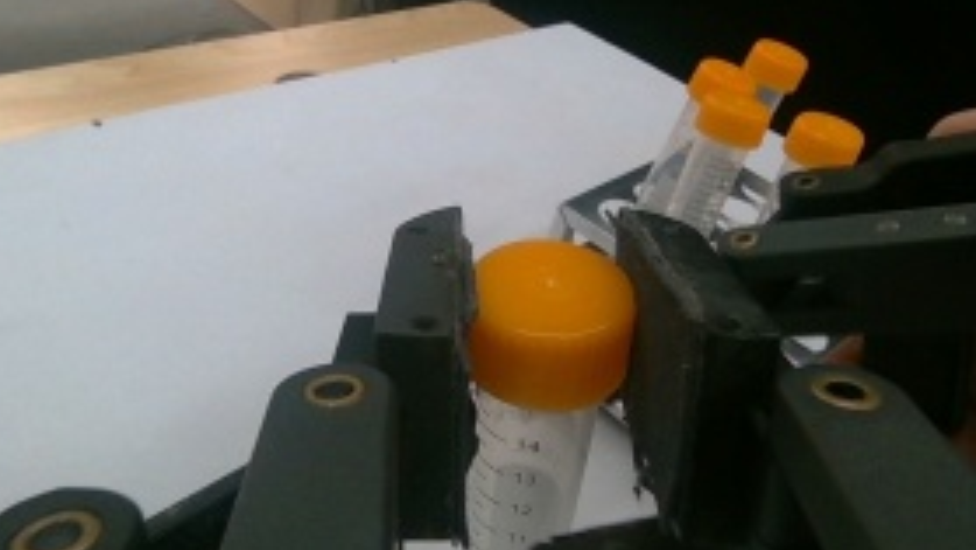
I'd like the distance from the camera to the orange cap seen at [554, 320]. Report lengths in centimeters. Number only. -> 8.2
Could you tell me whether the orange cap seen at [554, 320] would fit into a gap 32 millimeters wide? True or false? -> true
